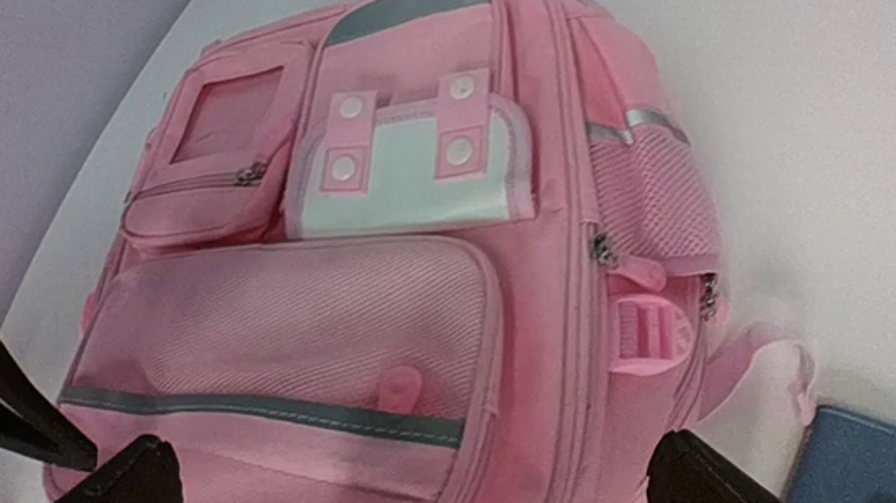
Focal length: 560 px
Input: Someone named the side of the wallet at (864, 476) that the zip slider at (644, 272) is on and got it right. Which side did they name, left or right?
Output: Left.
Input: Splitting the picture with one vertical line so the zip slider and the wallet land on different sides, which side gets the wallet: left or right?
Output: Right.
Input: With image rows numbered from the top starting at zero, is the row number of the zip slider smaller than that of the wallet?
Output: Yes.
